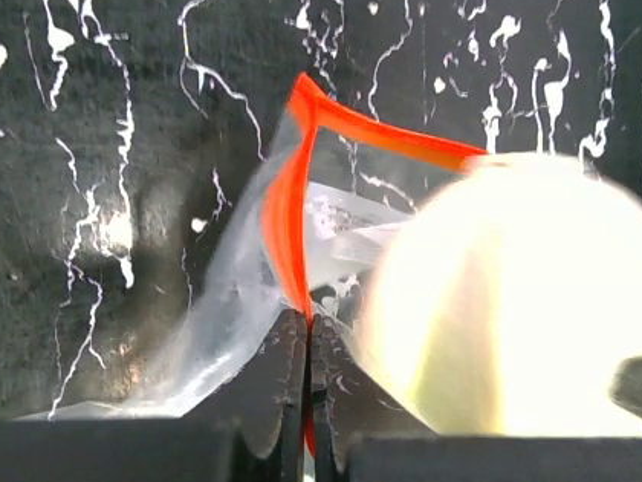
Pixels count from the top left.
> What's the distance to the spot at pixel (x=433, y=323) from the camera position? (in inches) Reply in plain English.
5.6 inches.
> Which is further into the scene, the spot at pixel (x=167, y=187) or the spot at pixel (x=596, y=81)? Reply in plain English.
The spot at pixel (x=596, y=81) is the more distant one.
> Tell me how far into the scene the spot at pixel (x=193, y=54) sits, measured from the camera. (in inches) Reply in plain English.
I'd say 9.2 inches.
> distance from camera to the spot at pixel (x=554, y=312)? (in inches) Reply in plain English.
Looks like 5.5 inches.
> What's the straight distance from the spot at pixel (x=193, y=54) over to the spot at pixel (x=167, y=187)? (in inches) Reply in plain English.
Close to 2.1 inches.
